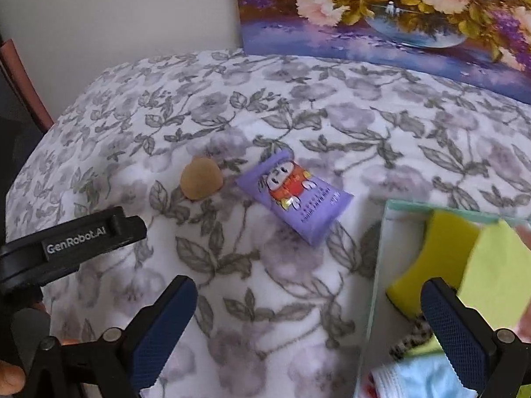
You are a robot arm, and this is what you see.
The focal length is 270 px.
Please compute the straight-line distance between the purple wipes pack @ column 305, row 201 and the floral fleece blanket @ column 258, row 379. Answer in millimetres. Roughly is fine.
Answer: 164 millimetres.
I'm about to grab the purple wipes pack @ column 305, row 201. How wide is it, in millimetres? Roughly is fine.
Answer: 50 millimetres.
Depth of the purple wipes pack @ column 305, row 201 from the viewer, in millimetres? Roughly is fine.
Answer: 247 millimetres.
How long is the purple wipes pack @ column 305, row 201, as best you can tell, in millimetres? Roughly is fine.
Answer: 94 millimetres.
